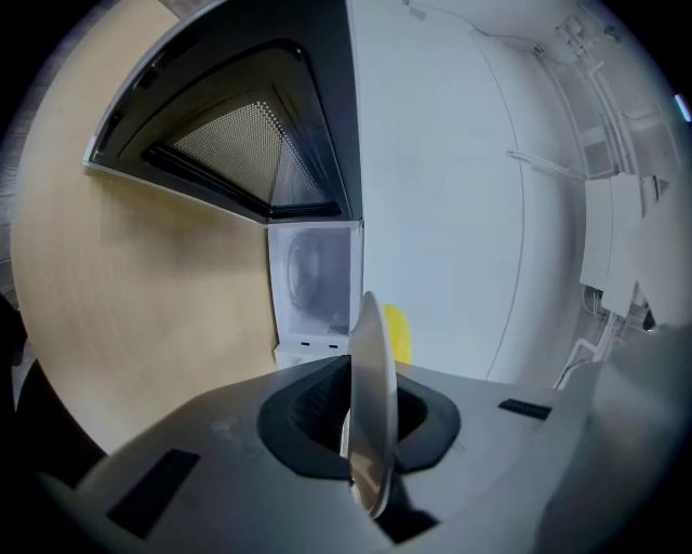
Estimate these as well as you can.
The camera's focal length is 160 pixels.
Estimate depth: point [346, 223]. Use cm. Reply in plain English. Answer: Point [346, 223] is at a depth of 32 centimetres.
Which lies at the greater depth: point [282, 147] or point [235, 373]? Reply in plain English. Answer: Of point [282, 147] and point [235, 373], the more remote from the camera is point [235, 373].
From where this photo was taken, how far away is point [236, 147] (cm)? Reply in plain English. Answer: The photo places point [236, 147] at a depth of 10 centimetres.
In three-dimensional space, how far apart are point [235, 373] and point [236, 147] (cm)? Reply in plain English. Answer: The Euclidean distance from point [235, 373] to point [236, 147] measures 36 centimetres.
